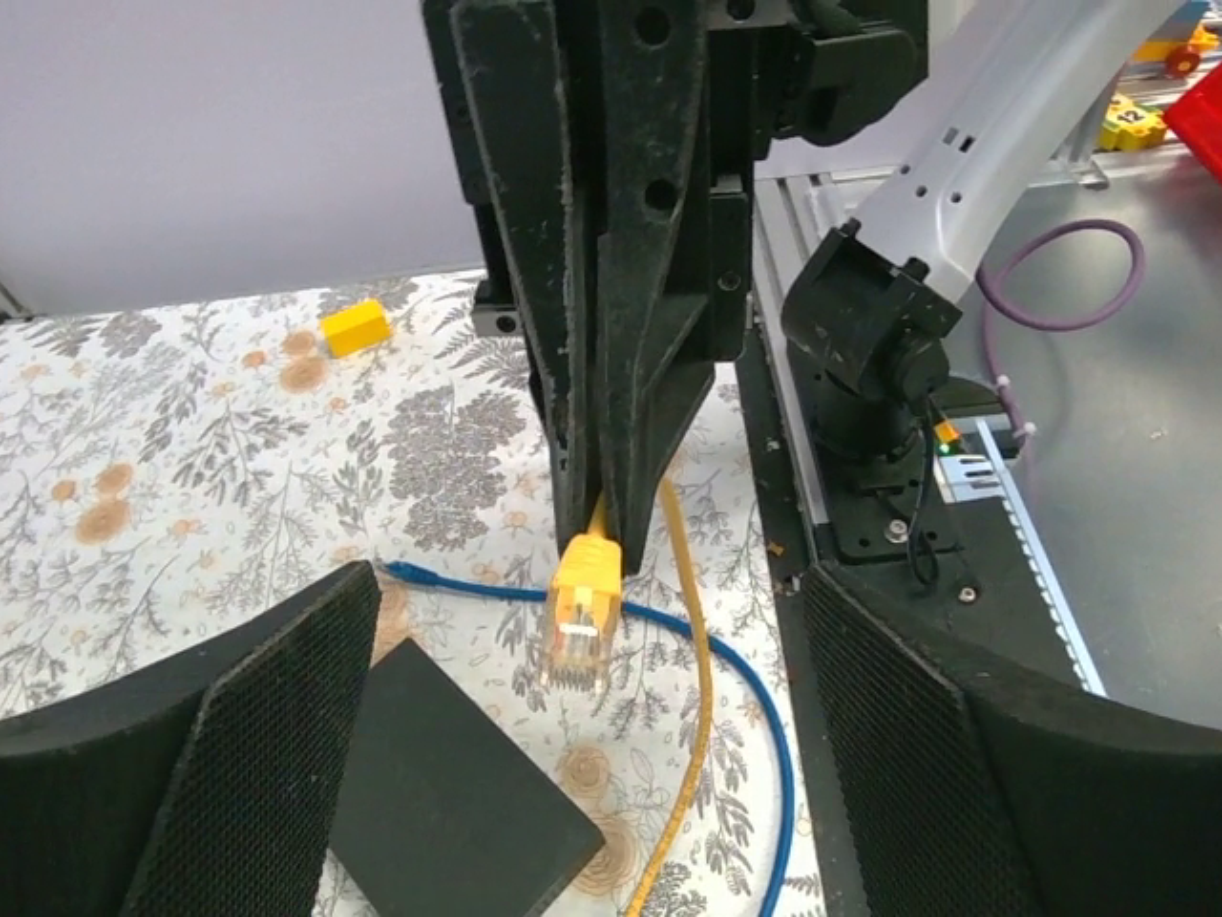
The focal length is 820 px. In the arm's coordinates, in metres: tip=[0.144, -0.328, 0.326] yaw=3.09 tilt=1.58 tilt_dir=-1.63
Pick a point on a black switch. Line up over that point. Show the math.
Black switch: at (453, 793)
Going straight down, the gripper lands at: (596, 574)
Error right in the image ~ -0.116 m
Error up in the image ~ 0.062 m, ignoring height (the point only appears below the landing spot because of the viewpoint)
Image right, in the arm's axes = (cos(yaw), sin(yaw)) = (cos(3.09), sin(3.09)) = (-0.999, 0.052)
Image up, in the arm's axes = (-sin(yaw), cos(yaw)) = (-0.052, -0.999)
Move = error right * image right + error up * image up = -0.116 * (-0.999, 0.052) + 0.062 * (-0.052, -0.999) = (0.113, -0.068) m
New position = tip + move = (0.144, -0.328) + (0.113, -0.068) = (0.257, -0.396) m
Distance to move = sqrt(0.113**2 + (-0.068)**2) = 0.132 m
Lined up to begin with (within 0.02 m)? 0.132 >= 0.02, so no
